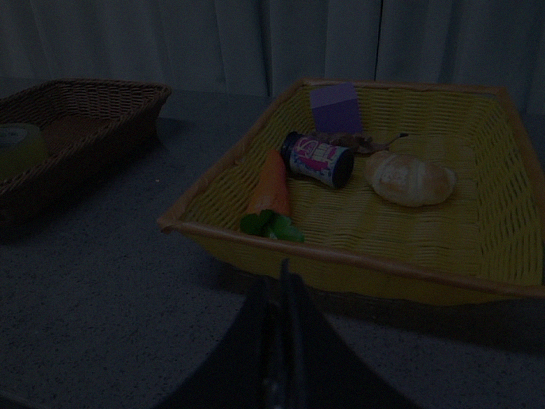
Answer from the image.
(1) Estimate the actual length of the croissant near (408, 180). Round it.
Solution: About 9 cm
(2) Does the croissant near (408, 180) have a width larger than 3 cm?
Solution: Yes
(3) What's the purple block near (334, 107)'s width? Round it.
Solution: About 6 cm
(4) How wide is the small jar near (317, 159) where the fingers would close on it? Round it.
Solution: About 4 cm
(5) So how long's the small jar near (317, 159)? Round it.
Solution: About 9 cm
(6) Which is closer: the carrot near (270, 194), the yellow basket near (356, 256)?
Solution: The yellow basket
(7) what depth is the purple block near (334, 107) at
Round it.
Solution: About 53 cm
